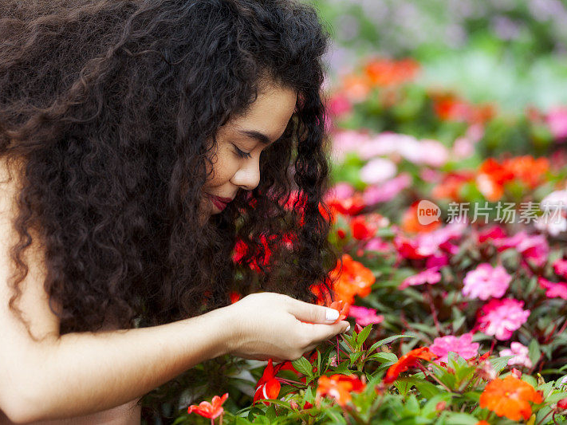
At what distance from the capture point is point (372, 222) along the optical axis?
2.40 metres

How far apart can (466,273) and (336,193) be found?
861mm

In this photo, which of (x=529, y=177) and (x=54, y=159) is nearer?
(x=54, y=159)

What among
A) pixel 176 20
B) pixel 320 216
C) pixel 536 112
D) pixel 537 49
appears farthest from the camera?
pixel 537 49

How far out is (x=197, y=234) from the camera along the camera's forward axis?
156cm

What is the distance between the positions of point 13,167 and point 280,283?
0.88 meters

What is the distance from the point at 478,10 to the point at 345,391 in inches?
272

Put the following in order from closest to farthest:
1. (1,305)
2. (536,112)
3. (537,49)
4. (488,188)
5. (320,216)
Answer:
(1,305) < (320,216) < (488,188) < (536,112) < (537,49)

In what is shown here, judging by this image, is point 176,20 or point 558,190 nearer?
point 176,20

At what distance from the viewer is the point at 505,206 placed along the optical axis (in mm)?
2858

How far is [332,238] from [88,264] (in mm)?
1025

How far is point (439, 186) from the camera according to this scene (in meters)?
2.98

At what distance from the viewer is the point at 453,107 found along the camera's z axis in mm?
4163

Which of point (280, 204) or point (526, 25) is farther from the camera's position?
point (526, 25)

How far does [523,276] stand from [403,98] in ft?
7.64

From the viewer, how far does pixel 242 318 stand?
4.77 feet

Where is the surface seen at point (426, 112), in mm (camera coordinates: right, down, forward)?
(937, -660, 4313)

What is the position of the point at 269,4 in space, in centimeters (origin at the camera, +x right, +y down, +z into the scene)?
(-3, -51, 159)

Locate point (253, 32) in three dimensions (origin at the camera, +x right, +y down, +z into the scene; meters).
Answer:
(-0.07, -0.42, 1.52)

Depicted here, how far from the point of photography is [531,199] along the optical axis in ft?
9.23

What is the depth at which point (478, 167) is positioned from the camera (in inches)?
134

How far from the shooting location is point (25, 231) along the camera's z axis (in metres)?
1.29

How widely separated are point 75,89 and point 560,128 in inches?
124
